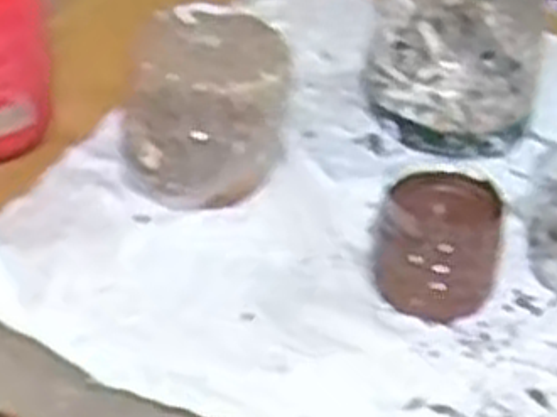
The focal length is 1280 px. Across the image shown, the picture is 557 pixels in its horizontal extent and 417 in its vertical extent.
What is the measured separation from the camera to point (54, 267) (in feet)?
2.143

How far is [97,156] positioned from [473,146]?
0.216 metres

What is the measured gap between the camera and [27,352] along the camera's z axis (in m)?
0.599

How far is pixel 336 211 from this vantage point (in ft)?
2.264

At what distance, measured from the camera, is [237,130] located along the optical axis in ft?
2.214

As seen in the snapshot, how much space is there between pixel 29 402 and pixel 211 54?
0.705 ft

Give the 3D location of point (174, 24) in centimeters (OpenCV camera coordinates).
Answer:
(-5.6, -10.0, 70.2)

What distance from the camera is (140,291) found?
25.33 inches

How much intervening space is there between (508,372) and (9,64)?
306 mm

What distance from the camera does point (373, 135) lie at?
0.766m

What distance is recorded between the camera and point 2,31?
0.681m

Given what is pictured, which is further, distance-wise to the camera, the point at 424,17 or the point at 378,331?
the point at 424,17

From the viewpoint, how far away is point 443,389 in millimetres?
599

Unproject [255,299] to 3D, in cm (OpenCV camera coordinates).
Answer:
(-1.1, 4.6, 64.6)

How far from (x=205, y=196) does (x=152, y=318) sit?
0.300 ft

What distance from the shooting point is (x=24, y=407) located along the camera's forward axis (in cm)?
57.2

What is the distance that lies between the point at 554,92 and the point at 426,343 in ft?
0.883

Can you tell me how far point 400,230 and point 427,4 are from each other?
0.160 m

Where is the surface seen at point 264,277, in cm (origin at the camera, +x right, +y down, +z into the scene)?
(-0.7, 3.5, 65.6)
